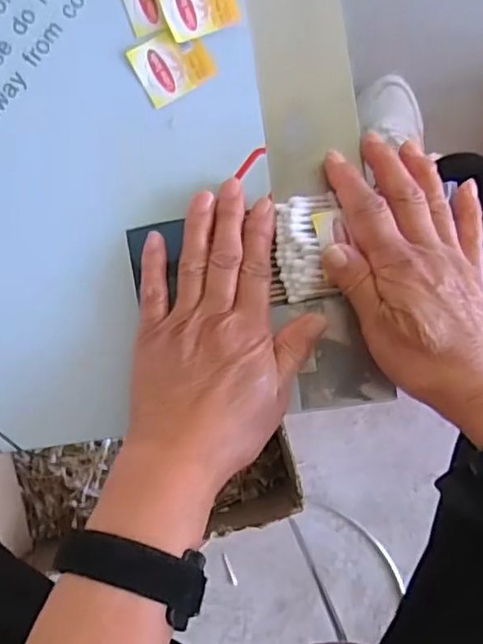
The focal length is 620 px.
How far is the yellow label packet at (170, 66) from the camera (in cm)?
37.6
